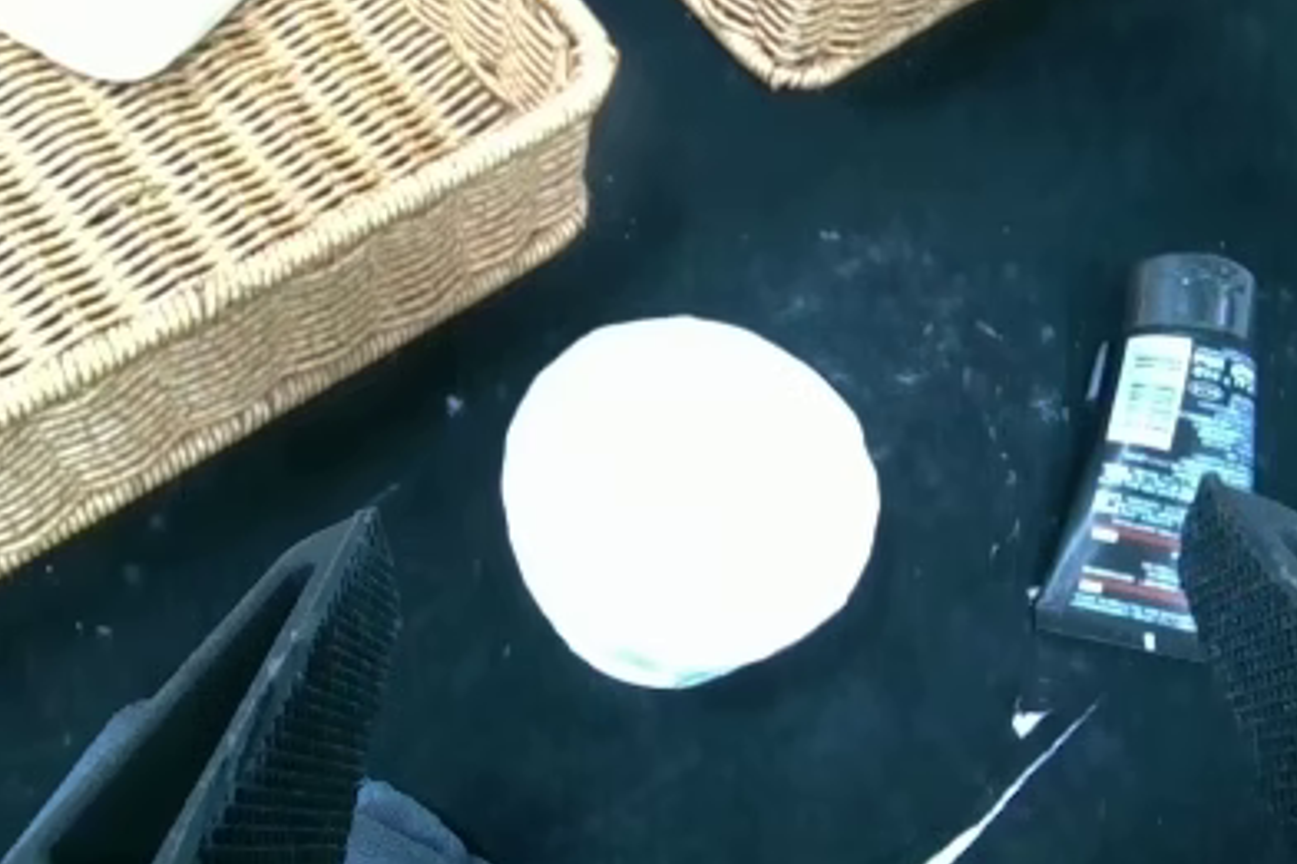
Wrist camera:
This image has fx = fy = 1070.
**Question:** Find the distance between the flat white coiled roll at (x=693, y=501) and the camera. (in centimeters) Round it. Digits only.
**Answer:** 29

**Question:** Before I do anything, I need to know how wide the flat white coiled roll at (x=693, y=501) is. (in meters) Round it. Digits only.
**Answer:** 0.10

